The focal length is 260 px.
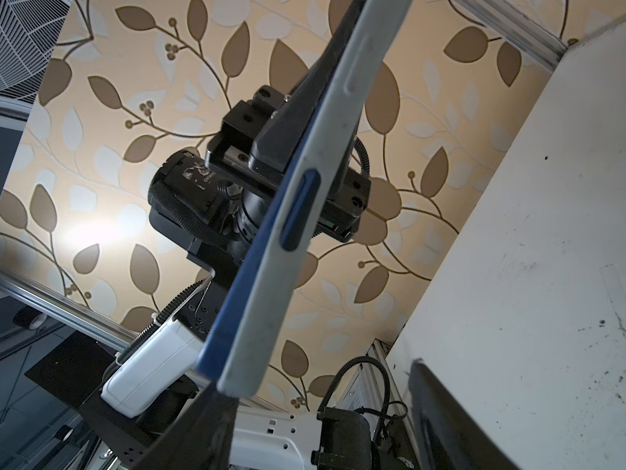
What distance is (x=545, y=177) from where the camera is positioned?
0.404m

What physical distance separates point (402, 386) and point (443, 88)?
60.1 cm

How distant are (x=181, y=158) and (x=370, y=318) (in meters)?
0.577

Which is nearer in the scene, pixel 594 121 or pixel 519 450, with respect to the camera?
pixel 519 450

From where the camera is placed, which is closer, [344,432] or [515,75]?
[344,432]

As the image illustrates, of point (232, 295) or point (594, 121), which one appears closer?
point (232, 295)

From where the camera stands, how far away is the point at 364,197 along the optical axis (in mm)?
170

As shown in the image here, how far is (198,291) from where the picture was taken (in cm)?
24.0

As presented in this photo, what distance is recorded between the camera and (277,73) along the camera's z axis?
58.3cm

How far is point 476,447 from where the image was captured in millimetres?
59

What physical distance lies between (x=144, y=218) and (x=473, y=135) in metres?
0.794

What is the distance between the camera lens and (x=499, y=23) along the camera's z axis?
54.6 cm

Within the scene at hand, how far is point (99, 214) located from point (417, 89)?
78.4 cm

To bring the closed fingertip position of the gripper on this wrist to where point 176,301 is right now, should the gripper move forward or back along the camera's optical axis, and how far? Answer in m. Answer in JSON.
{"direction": "forward", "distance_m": 0.183}

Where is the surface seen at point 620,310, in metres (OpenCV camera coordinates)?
(0.298, 0.069, 0.243)

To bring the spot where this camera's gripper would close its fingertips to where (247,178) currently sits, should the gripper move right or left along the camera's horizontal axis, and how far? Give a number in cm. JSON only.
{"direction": "left", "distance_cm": 4.2}

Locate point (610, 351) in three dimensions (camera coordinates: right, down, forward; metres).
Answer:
(0.280, 0.103, 0.238)

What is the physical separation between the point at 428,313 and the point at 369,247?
190 mm

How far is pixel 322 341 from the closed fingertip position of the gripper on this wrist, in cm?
61.9

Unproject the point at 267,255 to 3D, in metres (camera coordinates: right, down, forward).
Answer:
(-0.012, 0.005, 0.069)

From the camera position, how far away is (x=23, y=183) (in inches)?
24.62

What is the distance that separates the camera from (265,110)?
172mm

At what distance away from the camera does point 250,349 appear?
0.227 feet

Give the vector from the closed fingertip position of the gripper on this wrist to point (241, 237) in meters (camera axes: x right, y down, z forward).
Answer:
(-0.060, -0.046, 0.118)

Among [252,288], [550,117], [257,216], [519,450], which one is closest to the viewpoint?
[252,288]

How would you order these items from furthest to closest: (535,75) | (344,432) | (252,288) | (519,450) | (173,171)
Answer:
(535,75) → (344,432) → (519,450) → (173,171) → (252,288)

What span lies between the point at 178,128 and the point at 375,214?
489 millimetres
